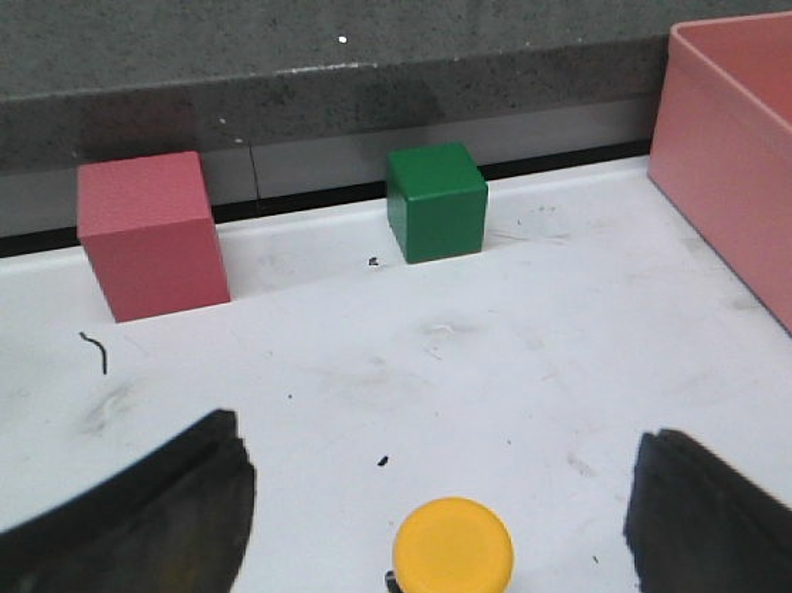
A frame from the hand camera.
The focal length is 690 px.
how long the pink cube at pixel (146,226) is, in millimeters?
approx. 82 mm
The yellow cap at pixel (452,545) and the pink cube at pixel (146,226): which is further from the camera?
the pink cube
Straight-line distance, the pink cube at pixel (146,226) to the yellow cap at pixel (452,545), in millimeters?
approx. 219 mm
